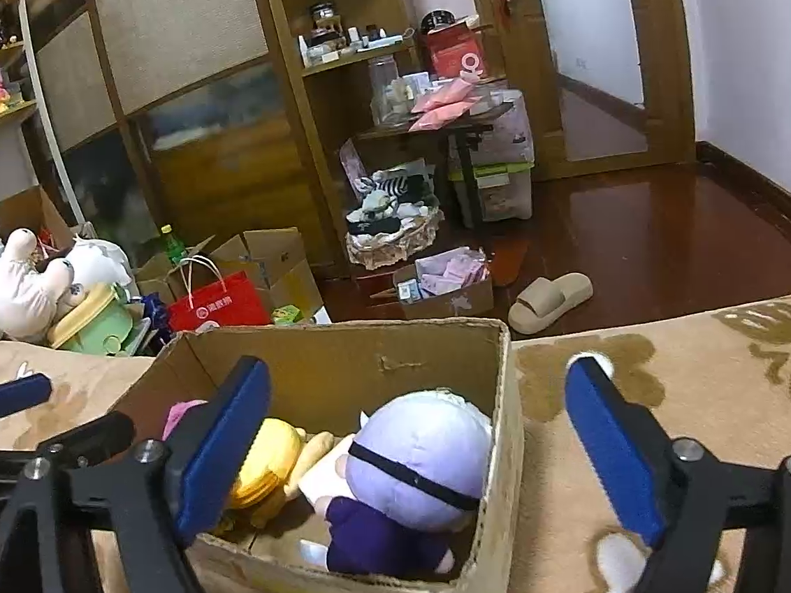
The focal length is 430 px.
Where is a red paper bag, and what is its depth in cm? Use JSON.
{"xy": [228, 304], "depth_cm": 95.1}
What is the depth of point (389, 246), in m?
1.210
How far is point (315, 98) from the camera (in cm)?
121.9
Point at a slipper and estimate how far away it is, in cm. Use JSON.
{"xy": [546, 300], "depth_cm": 100.2}
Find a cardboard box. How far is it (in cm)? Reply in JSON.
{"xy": [332, 373], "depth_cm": 27.0}
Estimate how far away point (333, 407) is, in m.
0.286
